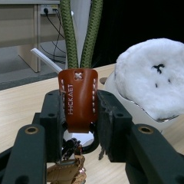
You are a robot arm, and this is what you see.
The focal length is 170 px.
depth from camera for the brown leather keychain tag near [77, 99]
Answer in a sentence.
From the viewpoint of this photo, the brown leather keychain tag near [77, 99] is 97 mm away.

What's the camera depth reading for point [166, 57]? Answer in a sentence.
In this image, the depth of point [166, 57] is roughly 287 mm.

Depth to point [136, 132], please. Answer in a sentence.
Point [136, 132] is at a depth of 72 mm.

quick q: point [39, 100] farther from cam than point [116, 86]? Return a boolean.
true

Identify whichever of point [150, 116] and point [21, 18] lies farther from the camera. Answer in a sentence.
Of point [150, 116] and point [21, 18], the one sitting further away is point [21, 18].

